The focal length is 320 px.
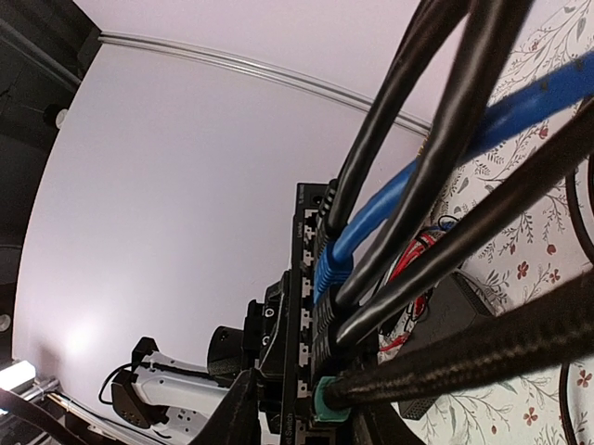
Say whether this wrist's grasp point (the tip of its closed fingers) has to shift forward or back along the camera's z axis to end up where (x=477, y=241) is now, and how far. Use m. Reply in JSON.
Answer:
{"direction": "back", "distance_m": 0.049}

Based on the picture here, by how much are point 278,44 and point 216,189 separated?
1.153 feet

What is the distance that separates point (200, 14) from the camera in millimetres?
546

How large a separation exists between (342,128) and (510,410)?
25.76 inches

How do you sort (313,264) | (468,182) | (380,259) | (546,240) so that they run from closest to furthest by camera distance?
(380,259), (313,264), (546,240), (468,182)

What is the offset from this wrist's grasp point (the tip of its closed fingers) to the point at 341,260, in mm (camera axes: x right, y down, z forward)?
(11, -41, -2)

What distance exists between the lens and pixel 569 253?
19.1 centimetres

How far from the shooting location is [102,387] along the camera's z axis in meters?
0.628

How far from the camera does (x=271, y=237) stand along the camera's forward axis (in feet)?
2.296

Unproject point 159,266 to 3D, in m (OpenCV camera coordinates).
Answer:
(-0.326, 0.106, 0.687)

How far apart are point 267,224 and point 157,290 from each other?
308 mm

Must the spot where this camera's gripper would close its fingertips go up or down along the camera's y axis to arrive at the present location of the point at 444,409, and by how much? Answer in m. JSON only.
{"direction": "down", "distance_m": 0.150}

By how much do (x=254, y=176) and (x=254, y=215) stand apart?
0.290 ft

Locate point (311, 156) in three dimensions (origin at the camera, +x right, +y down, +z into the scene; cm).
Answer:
(2.9, -14.8, 71.3)

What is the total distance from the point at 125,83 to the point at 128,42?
5.09 inches

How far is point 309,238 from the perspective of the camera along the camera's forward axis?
0.459 feet

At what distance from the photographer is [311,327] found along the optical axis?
111mm

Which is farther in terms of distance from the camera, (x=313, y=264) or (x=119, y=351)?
(x=119, y=351)

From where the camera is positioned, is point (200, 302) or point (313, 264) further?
point (200, 302)

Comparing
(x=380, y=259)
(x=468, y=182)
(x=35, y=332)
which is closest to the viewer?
(x=380, y=259)

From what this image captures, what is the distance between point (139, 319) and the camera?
679 millimetres

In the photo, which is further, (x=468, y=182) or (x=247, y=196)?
(x=247, y=196)

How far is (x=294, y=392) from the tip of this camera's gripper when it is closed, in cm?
0.7

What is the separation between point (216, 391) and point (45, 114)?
8.104ft

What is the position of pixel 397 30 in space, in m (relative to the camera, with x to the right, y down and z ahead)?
(0.161, -0.311, 0.433)

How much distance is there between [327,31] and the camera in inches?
19.91

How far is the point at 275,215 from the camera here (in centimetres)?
70.3
